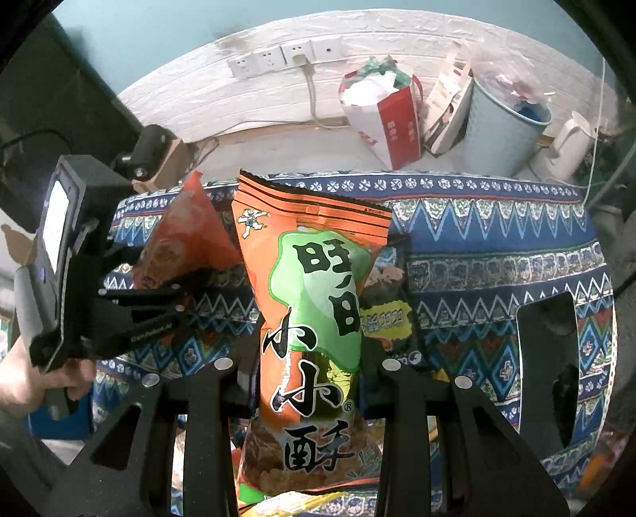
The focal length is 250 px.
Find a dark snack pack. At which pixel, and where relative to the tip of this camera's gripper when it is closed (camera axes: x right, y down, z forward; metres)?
(392, 306), offset (0.058, -0.002, 0.033)

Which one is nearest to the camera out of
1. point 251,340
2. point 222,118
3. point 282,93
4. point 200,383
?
point 200,383

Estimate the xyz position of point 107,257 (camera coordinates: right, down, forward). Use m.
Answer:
(-0.173, 0.000, 0.161)

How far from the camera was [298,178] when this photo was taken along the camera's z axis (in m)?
0.219

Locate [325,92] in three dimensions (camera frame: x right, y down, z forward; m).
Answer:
(0.056, -0.512, 0.636)

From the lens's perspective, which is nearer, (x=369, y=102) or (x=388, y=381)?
(x=388, y=381)

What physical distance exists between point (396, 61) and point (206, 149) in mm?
776

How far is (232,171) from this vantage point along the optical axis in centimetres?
79.8

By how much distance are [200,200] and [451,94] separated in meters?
0.649

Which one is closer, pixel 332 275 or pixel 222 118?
pixel 332 275

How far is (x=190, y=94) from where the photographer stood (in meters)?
0.646

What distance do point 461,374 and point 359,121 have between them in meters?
0.548

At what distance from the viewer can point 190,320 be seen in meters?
0.219

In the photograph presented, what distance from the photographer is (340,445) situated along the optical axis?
0.204 feet

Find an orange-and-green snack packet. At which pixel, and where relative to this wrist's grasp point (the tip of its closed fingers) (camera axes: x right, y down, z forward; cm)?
(314, 302), offset (0.1, -2.2, -5.0)

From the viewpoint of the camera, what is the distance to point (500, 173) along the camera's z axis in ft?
1.715

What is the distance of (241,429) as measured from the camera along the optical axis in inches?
6.78

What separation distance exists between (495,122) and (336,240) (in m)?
0.614

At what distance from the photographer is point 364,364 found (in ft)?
0.254
